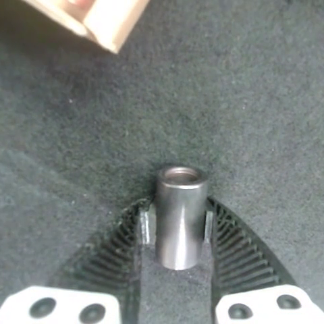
the depth at the metal sleeve seen at column 182, row 196? Round it.
11 cm
Tell me the width of the metal sleeve seen at column 182, row 196 in the real world. Round it.
2 cm
Next: overall length of the metal sleeve seen at column 182, row 196. Round it.
4 cm
